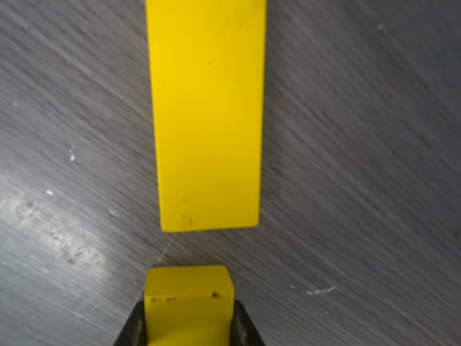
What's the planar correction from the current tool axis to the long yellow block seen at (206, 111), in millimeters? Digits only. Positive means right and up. 3, 72
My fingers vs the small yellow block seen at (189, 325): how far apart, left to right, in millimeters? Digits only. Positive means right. -2
